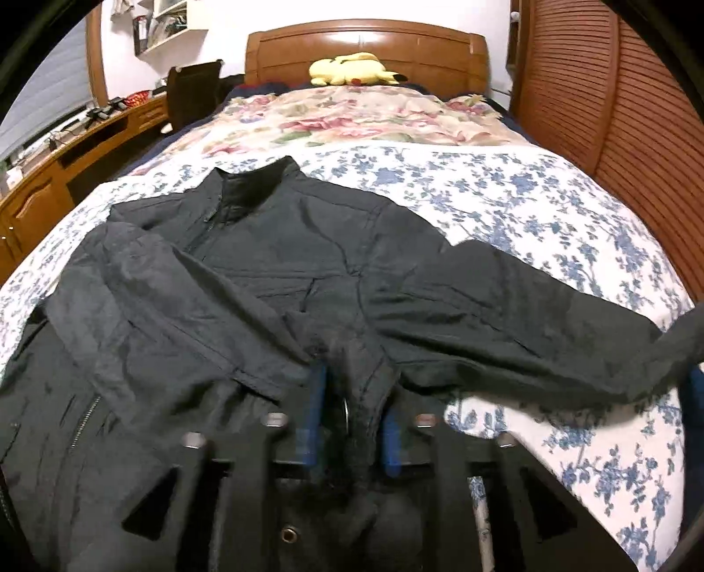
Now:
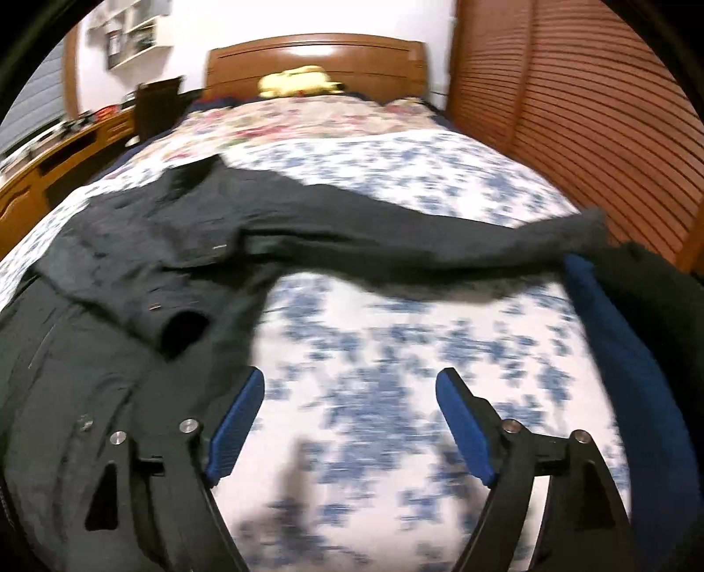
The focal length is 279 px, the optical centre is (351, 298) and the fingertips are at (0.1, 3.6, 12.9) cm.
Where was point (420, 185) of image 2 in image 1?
[555, 236]
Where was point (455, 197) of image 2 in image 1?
[590, 261]
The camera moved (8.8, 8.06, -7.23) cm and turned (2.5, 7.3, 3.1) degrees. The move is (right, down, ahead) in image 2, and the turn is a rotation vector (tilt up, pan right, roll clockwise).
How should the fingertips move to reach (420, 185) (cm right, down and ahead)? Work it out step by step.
Match in image 1: (555, 236)
Lens distortion: too large to triangulate
Depth ≈ 31.0 cm
Right of the camera ≈ 8.4 cm
Down from the camera ≈ -13.7 cm
From the fingertips = (right, down, depth) - fingertips = (8.4, -13.7, 31.0) - (0.1, 3.6, 12.9) = (8.3, -17.3, 18.1) cm
Would the fingertips close on that exact spot? no
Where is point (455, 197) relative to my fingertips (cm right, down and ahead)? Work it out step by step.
Match in image 1: (590, 261)
Lens distortion: too large to triangulate
Depth ≈ 28.6 cm
Right of the camera ≈ 11.8 cm
Down from the camera ≈ -11.5 cm
From the fingertips = (right, down, depth) - fingertips = (11.8, -11.5, 28.6) - (0.1, 3.6, 12.9) = (11.7, -15.1, 15.7) cm
Would the fingertips close on that exact spot? no
